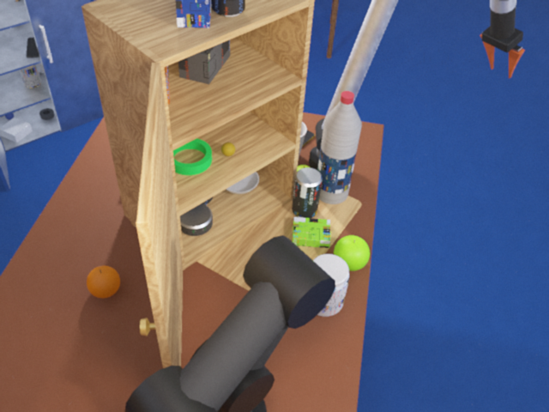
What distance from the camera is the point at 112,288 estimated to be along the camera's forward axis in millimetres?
1245

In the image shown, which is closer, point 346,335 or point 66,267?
point 346,335

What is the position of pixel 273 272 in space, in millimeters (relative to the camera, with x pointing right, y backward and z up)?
(-2, -867, -99)

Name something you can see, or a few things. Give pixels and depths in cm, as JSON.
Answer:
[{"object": "can", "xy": [196, 221], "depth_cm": 137.7}, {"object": "box", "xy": [311, 232], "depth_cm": 139.9}, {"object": "bottle", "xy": [339, 149], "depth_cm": 137.0}]

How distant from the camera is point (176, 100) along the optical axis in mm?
1163

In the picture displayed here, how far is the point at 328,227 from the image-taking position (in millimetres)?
1413

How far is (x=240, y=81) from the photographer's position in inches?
47.98

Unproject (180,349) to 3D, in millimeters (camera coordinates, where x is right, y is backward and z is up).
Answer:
(-190, -1171, -290)

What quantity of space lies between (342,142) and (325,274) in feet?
1.805

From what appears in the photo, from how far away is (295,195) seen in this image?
142.0 centimetres

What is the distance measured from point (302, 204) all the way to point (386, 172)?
1273 millimetres

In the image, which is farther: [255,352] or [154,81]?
[154,81]

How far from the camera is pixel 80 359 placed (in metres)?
1.171

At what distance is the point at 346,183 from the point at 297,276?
0.646m

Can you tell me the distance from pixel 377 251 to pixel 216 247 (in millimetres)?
1061

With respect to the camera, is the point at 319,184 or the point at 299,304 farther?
the point at 319,184

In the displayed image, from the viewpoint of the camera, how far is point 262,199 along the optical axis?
4.873 feet

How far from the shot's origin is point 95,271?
1245 millimetres
